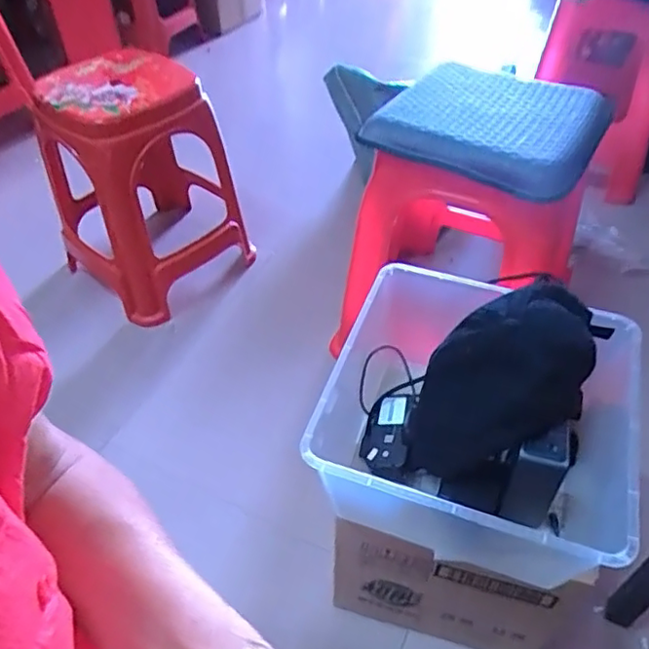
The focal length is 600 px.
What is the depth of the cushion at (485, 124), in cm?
91.8
